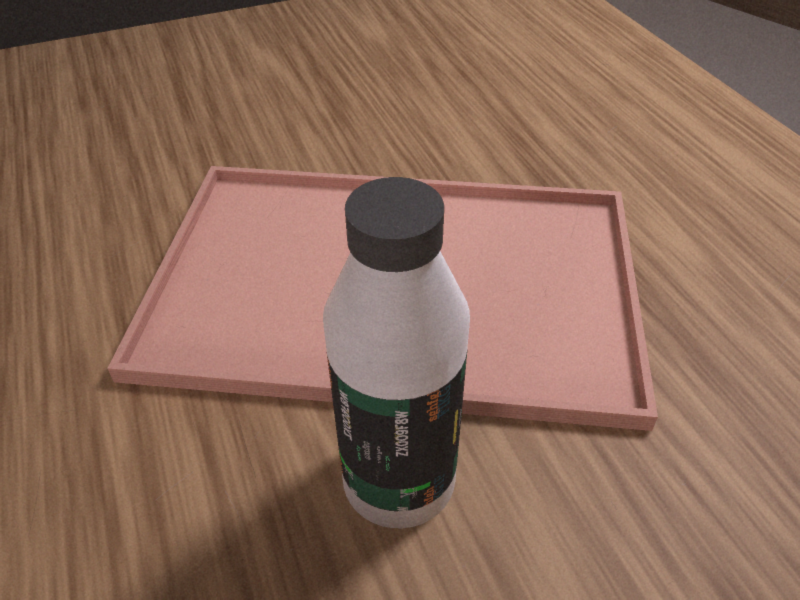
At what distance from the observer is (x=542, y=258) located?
0.42 meters

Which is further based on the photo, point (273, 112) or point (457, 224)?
point (273, 112)

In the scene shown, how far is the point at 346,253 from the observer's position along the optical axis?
1.401ft

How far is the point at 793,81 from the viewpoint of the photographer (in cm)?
240.2

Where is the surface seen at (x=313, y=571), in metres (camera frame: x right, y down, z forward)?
(-0.036, 0.112, 0.295)

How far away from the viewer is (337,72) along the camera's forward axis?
0.59m

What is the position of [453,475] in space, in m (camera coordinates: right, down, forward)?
(0.023, 0.075, 0.306)

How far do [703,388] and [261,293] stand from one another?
0.784ft

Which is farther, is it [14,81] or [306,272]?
[14,81]

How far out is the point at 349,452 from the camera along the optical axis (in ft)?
0.92

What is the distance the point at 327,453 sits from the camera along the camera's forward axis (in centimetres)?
33.4

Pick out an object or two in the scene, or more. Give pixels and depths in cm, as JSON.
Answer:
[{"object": "tray", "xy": [497, 248], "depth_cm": 42.9}]

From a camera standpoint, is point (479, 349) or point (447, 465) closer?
point (447, 465)

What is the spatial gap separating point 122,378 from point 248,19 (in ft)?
1.37

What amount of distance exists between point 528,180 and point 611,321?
135mm

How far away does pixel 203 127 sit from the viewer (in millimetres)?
530

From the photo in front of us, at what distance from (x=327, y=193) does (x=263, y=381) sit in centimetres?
16.2

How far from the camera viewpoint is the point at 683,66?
589 mm
